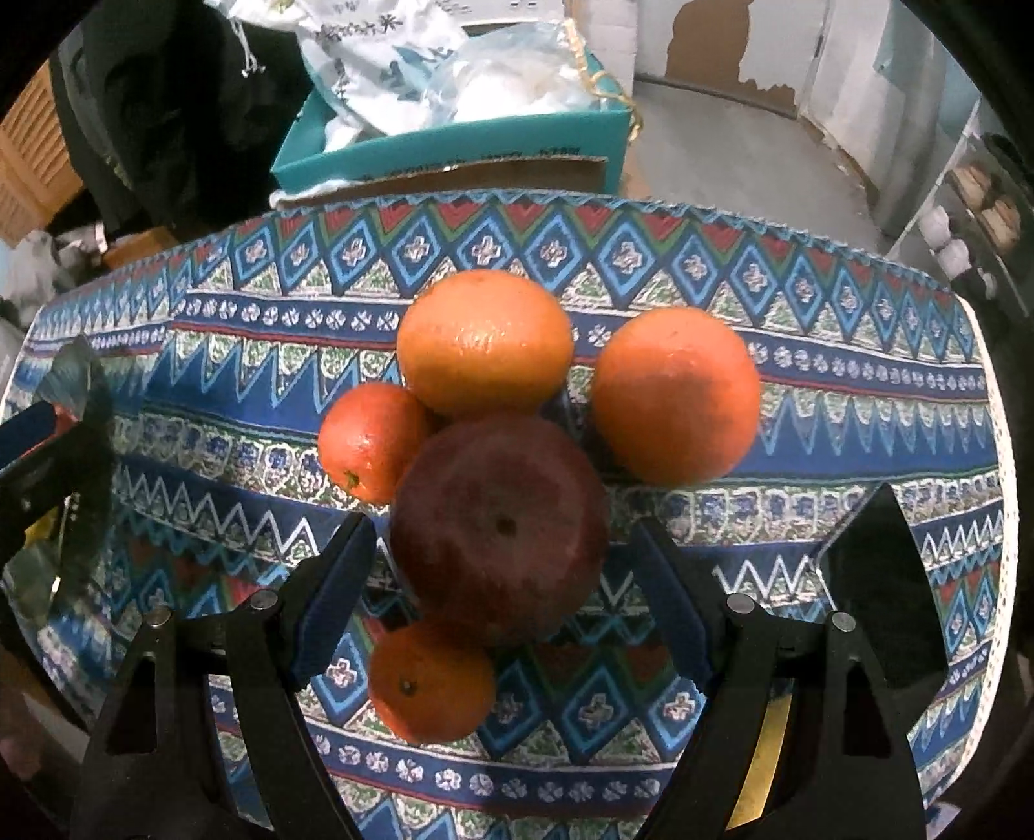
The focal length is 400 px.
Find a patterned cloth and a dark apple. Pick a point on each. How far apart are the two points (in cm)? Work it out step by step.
Patterned cloth: at (227, 339), depth ≈ 18.0 cm
Dark apple: at (497, 541), depth ≈ 9.9 cm
Offset across the image ≈ 16.7 cm
Depth offset = 18.0 − 9.9 = 8.1 cm
Total distance = √(offset across the image² + depth offset²) = √(16.7² + 8.1²) = 18.6 cm
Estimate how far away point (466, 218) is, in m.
0.192
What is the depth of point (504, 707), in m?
0.131
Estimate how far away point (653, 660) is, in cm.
13.4
